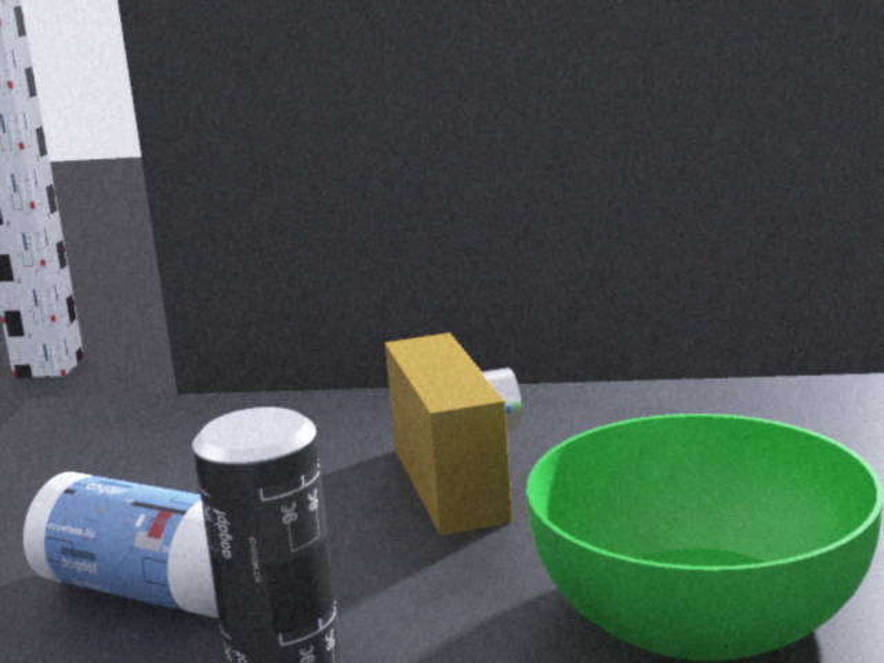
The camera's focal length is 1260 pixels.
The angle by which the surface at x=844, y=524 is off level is 67°.
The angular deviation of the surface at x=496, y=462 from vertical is 0°.
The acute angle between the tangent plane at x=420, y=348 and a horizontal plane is 0°.
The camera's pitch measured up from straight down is 71°.
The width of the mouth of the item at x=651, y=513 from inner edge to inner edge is 163mm.
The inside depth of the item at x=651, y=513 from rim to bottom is 65mm.
